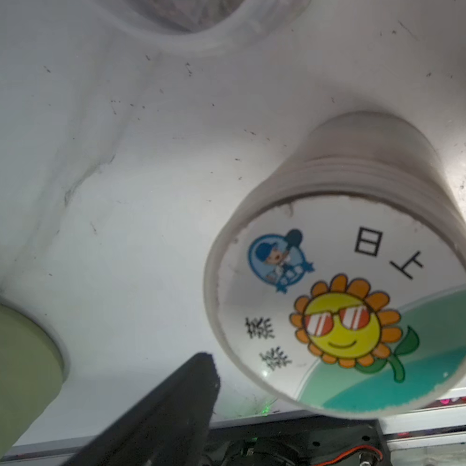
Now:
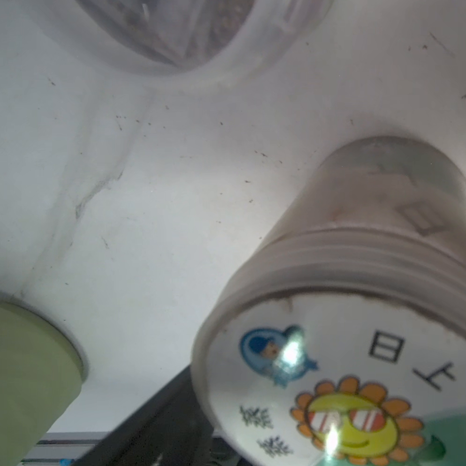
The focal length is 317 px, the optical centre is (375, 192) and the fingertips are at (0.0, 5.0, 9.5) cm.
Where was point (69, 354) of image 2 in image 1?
[51, 350]
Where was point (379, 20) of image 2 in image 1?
[354, 9]
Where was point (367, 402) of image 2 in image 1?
[354, 299]
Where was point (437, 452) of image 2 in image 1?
[412, 344]
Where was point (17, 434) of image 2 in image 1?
out of view
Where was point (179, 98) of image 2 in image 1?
[176, 79]
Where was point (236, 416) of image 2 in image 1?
[242, 329]
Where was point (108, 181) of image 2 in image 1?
[99, 165]
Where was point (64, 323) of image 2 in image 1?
[45, 317]
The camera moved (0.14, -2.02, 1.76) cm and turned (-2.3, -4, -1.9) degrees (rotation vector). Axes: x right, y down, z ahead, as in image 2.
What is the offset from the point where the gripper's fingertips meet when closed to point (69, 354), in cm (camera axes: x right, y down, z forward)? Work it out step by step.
In image 1: (51, 350)
Lens distortion: small
Corrected for the turn = (51, 350) rotated by (2.3, 4, 1.9) degrees = (94, 315)
Disparity in y = 315 - 354 = -39 px
Pixels from centre = 315 - 192 = 123 px
Depth = (focal length × move down - pixels from centre × move ahead) / disparity = (317 × (-2.02) - 123 × 1.76) / (-39) = (-640.34 - 216.48) / (-39) = -856.82 / (-39) = 22.0 cm
Right of the camera ≈ -21.3 cm
Down from the camera ≈ 10.6 cm
Offset = (right, down, depth) - fingertips = (-21.3, 10.6, 22.0) - (0.0, 5.0, 9.5) = (-21.3, 5.6, 12.5) cm
Between the fingers? no
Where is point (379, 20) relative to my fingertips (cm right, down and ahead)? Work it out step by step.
In image 1: (354, 9)
Lens distortion: small, but non-square pixels can throw off triangulation
Estimated depth ≈ 11.6 cm
Right of the camera ≈ 0.2 cm
Down from the camera ≈ -5.9 cm
Offset = (right, down, depth) - fingertips = (0.2, -5.9, 11.6) - (0.0, 5.0, 9.5) = (0.2, -10.9, 2.1) cm
Between the fingers? no
